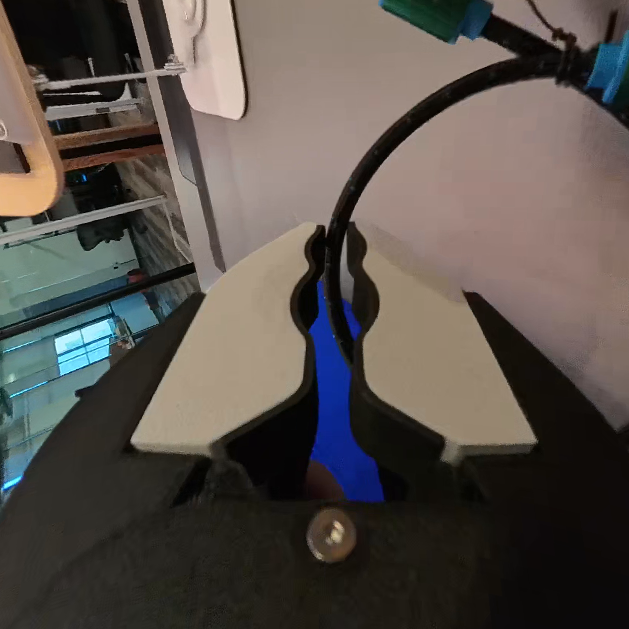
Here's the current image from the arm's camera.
Operator: Compute the depth of point 120,146 in camera coordinates.
Robot: 176.9 cm
Operator: Where along the depth axis is point 530,46, counting from the camera?
Robot: 10.5 cm
Operator: How far is point 190,219 from me, looking through this camera?
Robot: 66.0 cm
Operator: I wonder if point 72,500 is further away from the camera than point 173,255. Return a boolean.
Robot: False
Operator: Which has the larger depth value, point 232,328 or point 422,81?
Robot: Point 422,81
